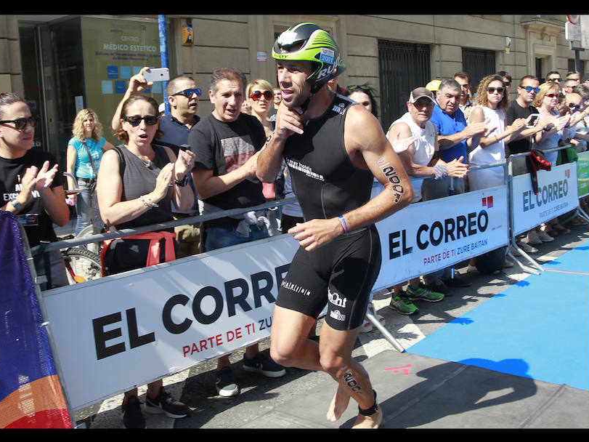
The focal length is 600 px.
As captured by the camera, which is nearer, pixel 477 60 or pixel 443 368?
pixel 443 368

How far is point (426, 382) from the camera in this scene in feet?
13.9

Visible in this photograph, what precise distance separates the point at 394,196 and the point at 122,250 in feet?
5.97

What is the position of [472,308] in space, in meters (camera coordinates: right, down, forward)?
(1.76, 0.87, 5.98)

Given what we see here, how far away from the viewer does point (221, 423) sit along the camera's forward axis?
3.83 meters

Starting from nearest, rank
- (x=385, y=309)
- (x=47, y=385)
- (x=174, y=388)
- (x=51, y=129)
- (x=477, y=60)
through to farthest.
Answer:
(x=47, y=385) → (x=174, y=388) → (x=385, y=309) → (x=51, y=129) → (x=477, y=60)

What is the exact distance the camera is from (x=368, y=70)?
16270 mm

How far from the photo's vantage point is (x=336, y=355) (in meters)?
3.30

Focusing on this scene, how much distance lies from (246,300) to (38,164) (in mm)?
1699

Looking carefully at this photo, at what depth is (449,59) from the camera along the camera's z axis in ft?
63.1

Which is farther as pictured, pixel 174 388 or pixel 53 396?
pixel 174 388

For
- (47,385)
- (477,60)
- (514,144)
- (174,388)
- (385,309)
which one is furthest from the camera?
(477,60)

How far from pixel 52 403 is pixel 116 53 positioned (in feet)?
32.6

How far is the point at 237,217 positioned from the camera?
177 inches

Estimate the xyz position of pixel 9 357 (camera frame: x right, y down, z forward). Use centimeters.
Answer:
(-147, 70, 306)

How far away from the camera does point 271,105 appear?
231 inches

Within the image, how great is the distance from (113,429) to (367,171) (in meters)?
2.27

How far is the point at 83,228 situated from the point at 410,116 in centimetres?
396

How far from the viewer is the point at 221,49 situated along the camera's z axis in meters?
12.9

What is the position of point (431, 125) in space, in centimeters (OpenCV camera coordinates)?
(141, -99, 624)

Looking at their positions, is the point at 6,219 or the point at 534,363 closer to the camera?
the point at 6,219

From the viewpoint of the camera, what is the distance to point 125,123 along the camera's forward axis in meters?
3.94

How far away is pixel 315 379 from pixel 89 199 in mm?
4461
